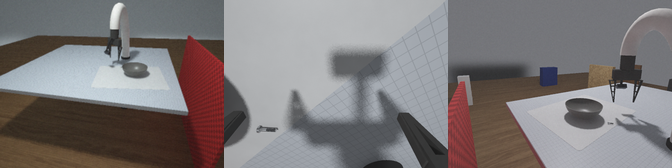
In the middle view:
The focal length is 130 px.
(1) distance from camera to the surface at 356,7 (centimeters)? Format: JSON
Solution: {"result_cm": 11.4}
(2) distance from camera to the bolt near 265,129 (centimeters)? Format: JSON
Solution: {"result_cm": 18.7}
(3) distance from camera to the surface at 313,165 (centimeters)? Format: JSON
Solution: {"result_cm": 25.7}
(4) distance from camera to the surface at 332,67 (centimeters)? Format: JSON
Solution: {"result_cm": 14.4}
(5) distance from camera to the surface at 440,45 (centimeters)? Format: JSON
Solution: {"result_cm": 13.5}
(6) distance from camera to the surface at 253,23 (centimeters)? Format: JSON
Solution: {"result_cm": 11.9}
